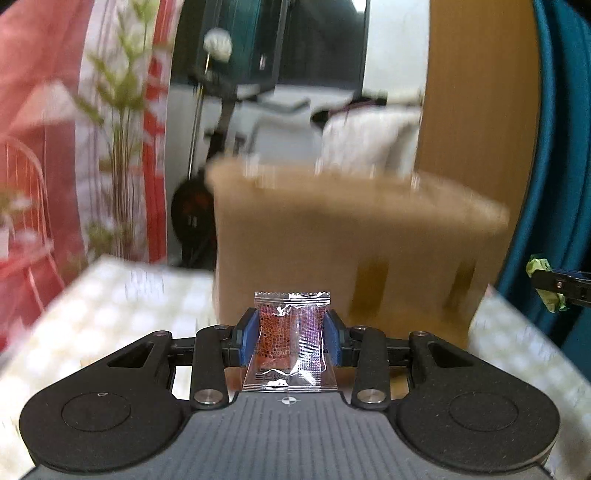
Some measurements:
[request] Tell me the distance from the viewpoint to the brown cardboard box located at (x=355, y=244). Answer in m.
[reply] That's 0.221 m.
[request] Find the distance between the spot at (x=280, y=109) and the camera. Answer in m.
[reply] 1.238 m from the camera.
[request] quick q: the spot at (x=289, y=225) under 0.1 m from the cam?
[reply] Nope
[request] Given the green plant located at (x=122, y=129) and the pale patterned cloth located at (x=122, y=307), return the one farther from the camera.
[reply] The green plant lies farther out.
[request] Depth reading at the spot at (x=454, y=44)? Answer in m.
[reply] Maybe 0.455 m.
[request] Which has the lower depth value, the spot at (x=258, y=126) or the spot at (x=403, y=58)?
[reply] The closer one is the spot at (x=403, y=58).
